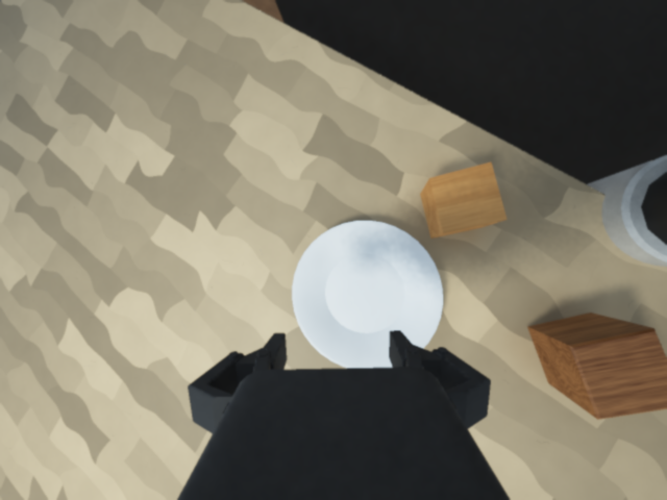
| d(the plate near (366, 293), the cube near (462, 201)) | 119 millimeters |
| direct distance the spot at pixel (493, 246)–the spot at pixel (123, 424) | 473 millimeters |
| estimated depth of the cube near (462, 201) | 185 millimeters |
| the spot at pixel (216, 54) behind the plate near (366, 293) (depth) | 52 millimeters |
